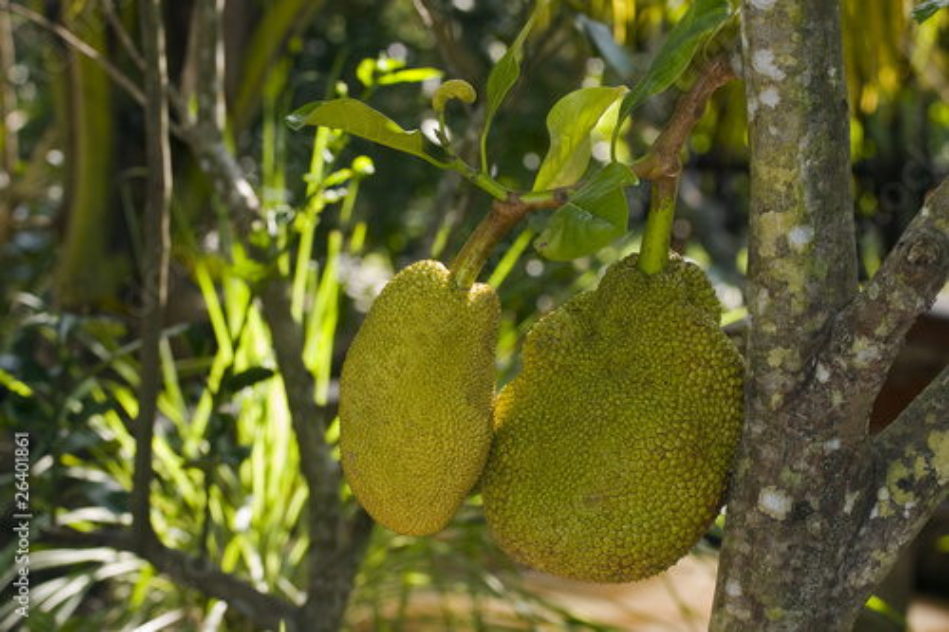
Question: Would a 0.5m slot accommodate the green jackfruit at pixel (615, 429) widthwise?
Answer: Yes

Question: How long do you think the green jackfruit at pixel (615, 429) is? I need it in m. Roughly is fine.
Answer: 0.3m

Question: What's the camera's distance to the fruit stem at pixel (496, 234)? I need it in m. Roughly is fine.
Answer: 1.4m

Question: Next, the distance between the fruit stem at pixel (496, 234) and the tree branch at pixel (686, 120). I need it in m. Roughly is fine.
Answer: 0.2m

